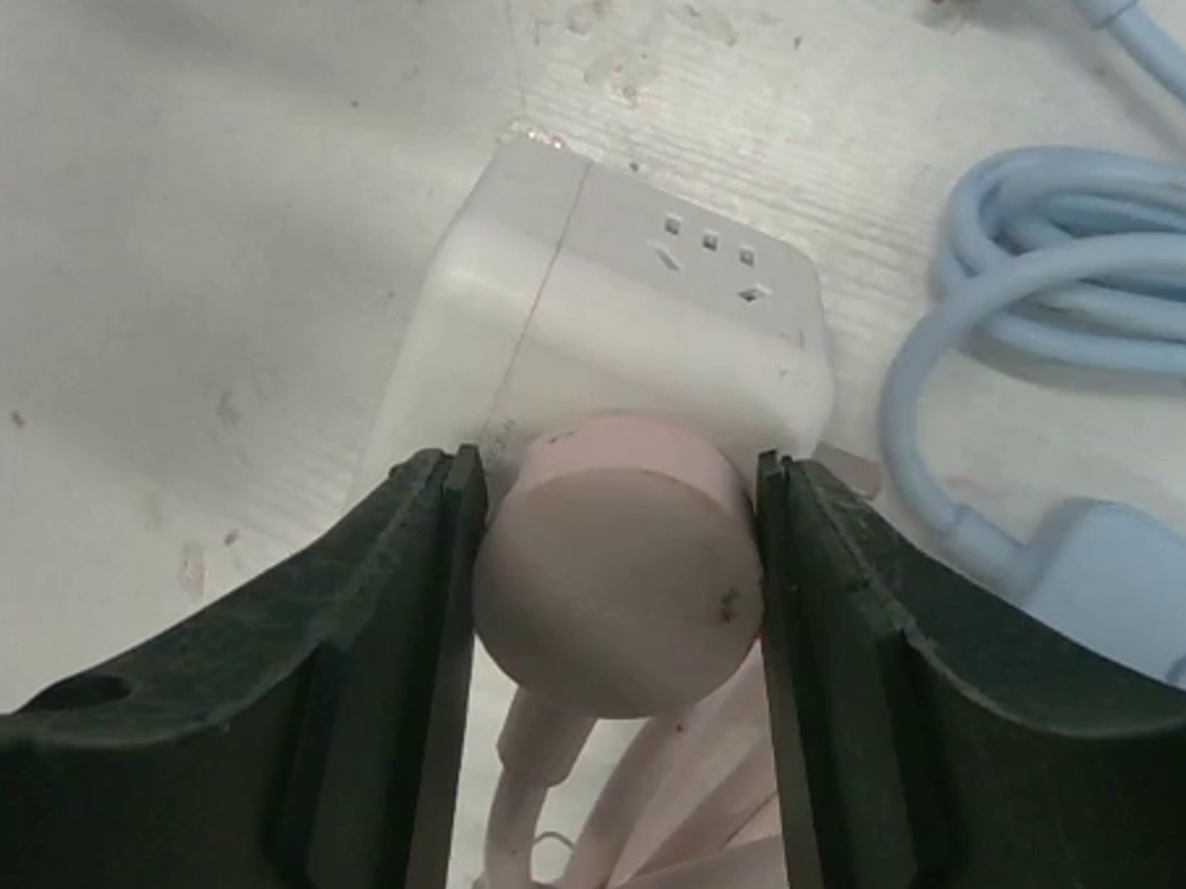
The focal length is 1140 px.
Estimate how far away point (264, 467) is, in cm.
25.7
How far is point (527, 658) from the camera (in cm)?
14.3
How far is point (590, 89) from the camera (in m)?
0.25
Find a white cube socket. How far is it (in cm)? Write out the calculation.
Location: (611, 301)
Endpoints: (414, 306), (815, 447)
Apparent span = sqrt((815 - 414)**2 + (447 - 306)**2) = 425 px
Physical span ~ 5.5 cm
Depth = focal length * physical span / apparent span = 1140 * 5.5 / 425 = 14.8 cm
